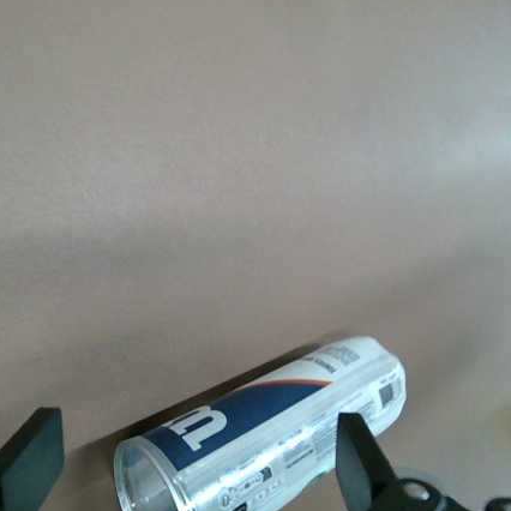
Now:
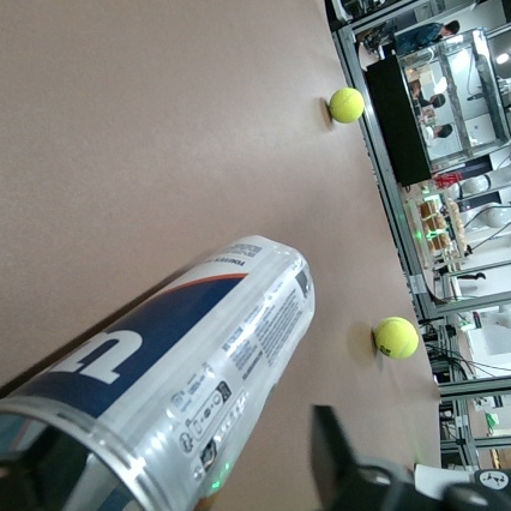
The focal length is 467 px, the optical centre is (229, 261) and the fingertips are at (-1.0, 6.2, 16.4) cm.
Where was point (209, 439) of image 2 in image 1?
[242, 502]
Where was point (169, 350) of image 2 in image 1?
[238, 437]
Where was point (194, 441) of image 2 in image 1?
[231, 501]
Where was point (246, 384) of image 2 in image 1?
[288, 472]
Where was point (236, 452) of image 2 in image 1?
out of view
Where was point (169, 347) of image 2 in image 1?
[240, 434]
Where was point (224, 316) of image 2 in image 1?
[292, 417]
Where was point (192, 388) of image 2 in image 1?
[243, 467]
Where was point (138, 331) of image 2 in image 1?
[227, 415]
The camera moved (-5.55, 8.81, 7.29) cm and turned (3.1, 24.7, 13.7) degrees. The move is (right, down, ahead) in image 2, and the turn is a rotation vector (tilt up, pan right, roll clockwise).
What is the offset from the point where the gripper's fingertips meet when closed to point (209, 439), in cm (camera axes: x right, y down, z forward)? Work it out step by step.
Match in image 1: (242, 502)
Lens distortion: small
Corrected for the turn = (242, 502) rotated by (-3.1, -24.7, -13.7) degrees = (98, 565)
Parallax in y = 565 - 439 = 126 px
Pixels from centre = 565 - 261 = 304 px
Depth = (focal length * move down - pixels from centre * move ahead) / parallax = (467 * 8.81 - 304 * 7.29) / 126 = (4114.27 - 2216.16) / 126 = 1898.11 / 126 = 15.1 cm
Right of the camera = (x - centre x) * depth / focal length = (209 - 229) * 15.1 / 467 = -0.6 cm
Down from the camera = (y - centre y) * depth / focal length = (439 - 261) * 15.1 / 467 = 5.8 cm
From the fingertips = (right, down, depth) - fingertips = (-0.6, 5.8, 15.1) - (-1.0, 6.2, 16.4) = (0.4, -0.4, -1.3) cm
Between the fingers? yes
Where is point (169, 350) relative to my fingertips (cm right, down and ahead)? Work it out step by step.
Match in image 1: (238, 437)
Lens distortion: small
Corrected for the turn = (238, 437) rotated by (-3.1, -24.7, -13.7) degrees = (76, 498)
Parallax in y = 498 - 350 = 148 px
Pixels from centre = 498 - 261 = 237 px
Depth = (focal length * move down - pixels from centre * move ahead) / parallax = (467 * 8.81 - 237 * 7.29) / 148 = (4114.27 - 1727.73) / 148 = 2386.54 / 148 = 16.1 cm
Right of the camera = (x - centre x) * depth / focal length = (169 - 229) * 16.1 / 467 = -2.1 cm
Down from the camera = (y - centre y) * depth / focal length = (350 - 261) * 16.1 / 467 = 3.1 cm
From the fingertips = (right, down, depth) - fingertips = (-2.1, 3.1, 16.1) - (-1.0, 6.2, 16.4) = (-1.1, -3.1, -0.3) cm
Between the fingers? no
